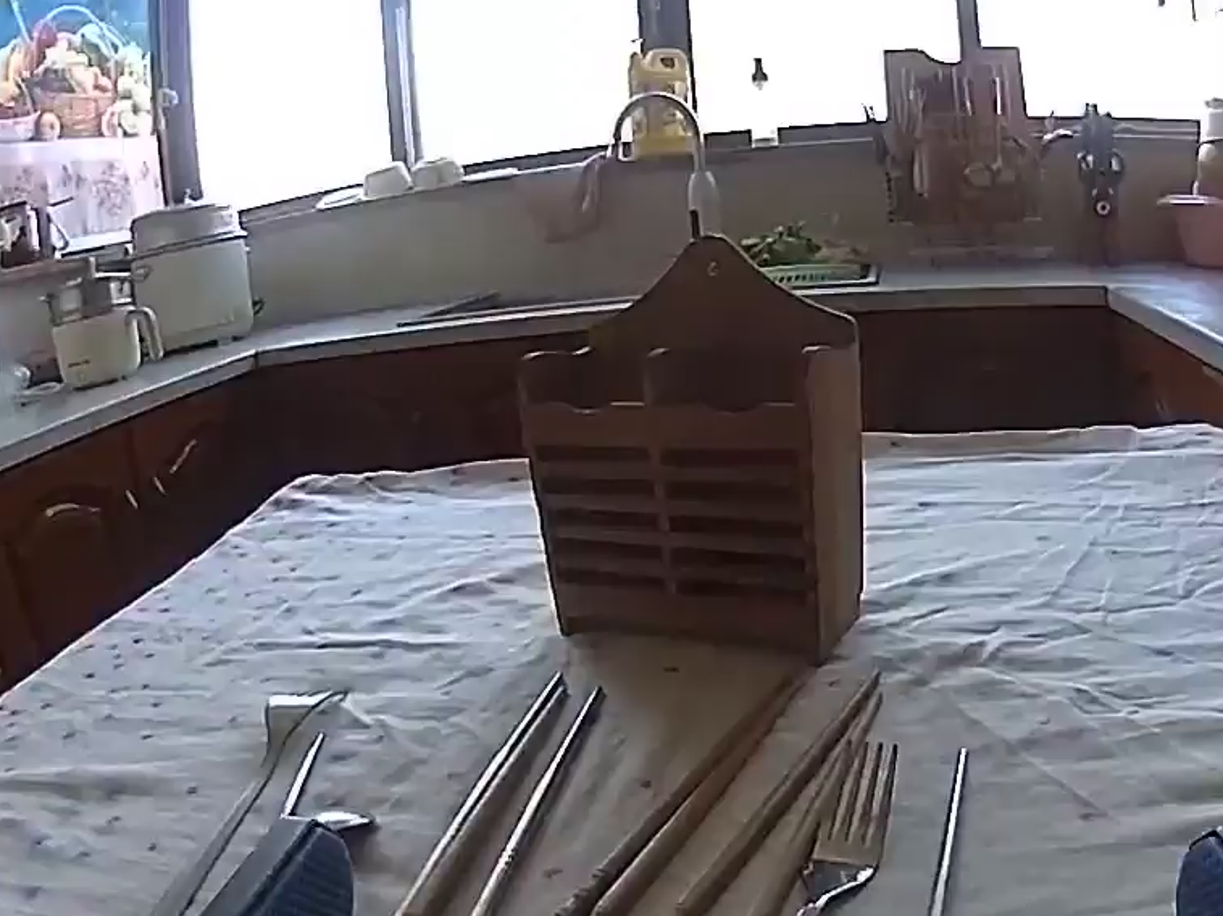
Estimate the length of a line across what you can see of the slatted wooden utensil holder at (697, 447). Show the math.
Real size ≈ 18.9 cm
Edge pixels: (690, 245), (690, 637)
Size in the image = 637 - 245 = 392 px
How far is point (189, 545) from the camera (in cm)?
140.7
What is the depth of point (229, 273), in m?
1.815
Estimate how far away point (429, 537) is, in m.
0.647
